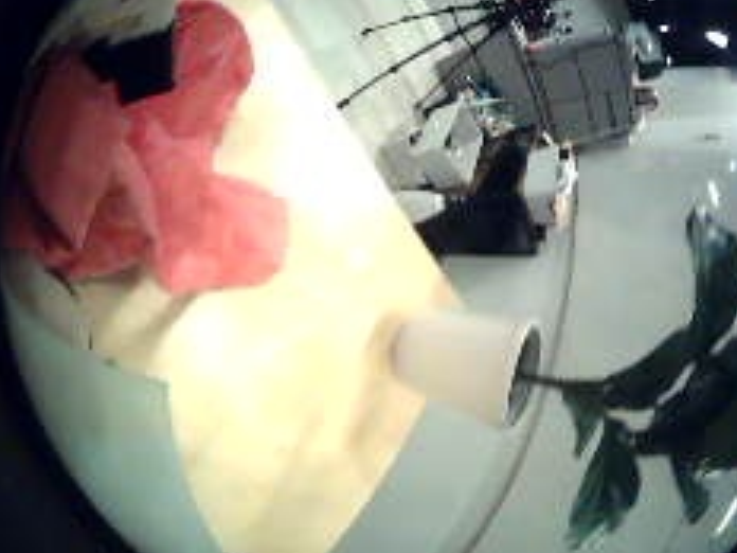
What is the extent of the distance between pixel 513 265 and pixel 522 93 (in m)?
1.29

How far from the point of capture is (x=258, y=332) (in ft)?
0.96

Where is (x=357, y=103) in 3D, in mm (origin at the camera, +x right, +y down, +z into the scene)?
(-106, -940, 1116)

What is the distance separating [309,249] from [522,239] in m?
1.06

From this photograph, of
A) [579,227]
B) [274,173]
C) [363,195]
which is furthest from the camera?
[579,227]

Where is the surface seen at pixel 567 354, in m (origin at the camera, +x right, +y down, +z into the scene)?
(0.701, 0.330, 0.681)

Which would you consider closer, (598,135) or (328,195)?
(328,195)

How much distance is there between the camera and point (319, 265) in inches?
13.11

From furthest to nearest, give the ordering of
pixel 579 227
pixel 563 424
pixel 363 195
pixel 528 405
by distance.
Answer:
pixel 579 227 > pixel 528 405 > pixel 563 424 > pixel 363 195

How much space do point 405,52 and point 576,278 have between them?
1843 millimetres

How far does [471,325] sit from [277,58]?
19.19 inches

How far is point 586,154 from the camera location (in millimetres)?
1106

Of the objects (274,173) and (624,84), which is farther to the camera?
(624,84)

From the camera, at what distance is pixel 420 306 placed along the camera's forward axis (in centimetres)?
46.2

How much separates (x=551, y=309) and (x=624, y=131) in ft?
4.66

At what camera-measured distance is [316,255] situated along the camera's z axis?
329 millimetres

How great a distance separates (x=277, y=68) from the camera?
0.807 feet

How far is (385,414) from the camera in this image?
0.43 m

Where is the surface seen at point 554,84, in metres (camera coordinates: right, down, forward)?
(1.206, -1.272, 0.932)

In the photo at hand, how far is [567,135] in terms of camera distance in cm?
113.3

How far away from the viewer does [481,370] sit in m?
0.30

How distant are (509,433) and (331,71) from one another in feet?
5.93

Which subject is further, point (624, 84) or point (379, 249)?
point (624, 84)
